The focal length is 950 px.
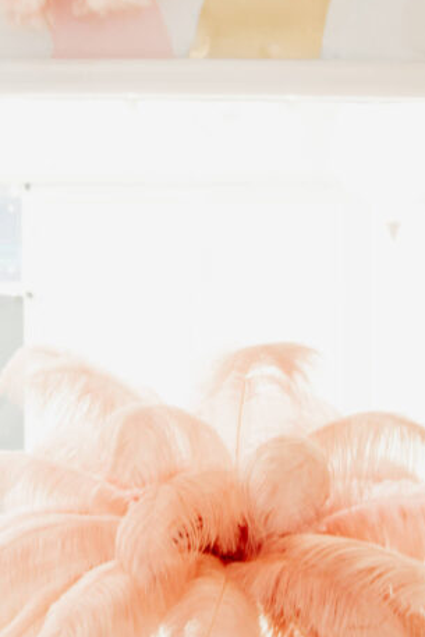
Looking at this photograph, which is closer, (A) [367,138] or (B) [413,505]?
(B) [413,505]

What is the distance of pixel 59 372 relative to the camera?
1453mm

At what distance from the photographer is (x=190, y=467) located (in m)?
1.36

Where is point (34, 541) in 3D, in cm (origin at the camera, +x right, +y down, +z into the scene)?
(-25, 31, 133)

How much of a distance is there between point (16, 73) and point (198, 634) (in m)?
1.04

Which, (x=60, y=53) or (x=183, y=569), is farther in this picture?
(x=60, y=53)

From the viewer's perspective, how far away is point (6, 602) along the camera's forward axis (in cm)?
134

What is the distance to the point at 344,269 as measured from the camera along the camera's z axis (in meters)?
1.87

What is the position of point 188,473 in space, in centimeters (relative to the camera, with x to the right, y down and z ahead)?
(-3, 21, 132)

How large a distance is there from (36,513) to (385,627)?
1.71 feet

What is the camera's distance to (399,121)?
183 cm

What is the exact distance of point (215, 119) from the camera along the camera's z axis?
181 cm

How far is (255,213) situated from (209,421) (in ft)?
1.78

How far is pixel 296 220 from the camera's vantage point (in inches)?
73.1

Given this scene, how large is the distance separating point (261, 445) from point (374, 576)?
8.8 inches

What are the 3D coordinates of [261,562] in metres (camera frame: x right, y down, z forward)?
(0.06, 0.33, 1.30)

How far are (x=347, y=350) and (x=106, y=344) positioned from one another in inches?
18.8

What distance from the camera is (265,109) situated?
1820 mm

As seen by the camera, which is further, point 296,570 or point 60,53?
point 60,53

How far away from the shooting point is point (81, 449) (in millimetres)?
1452

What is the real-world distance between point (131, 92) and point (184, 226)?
28cm
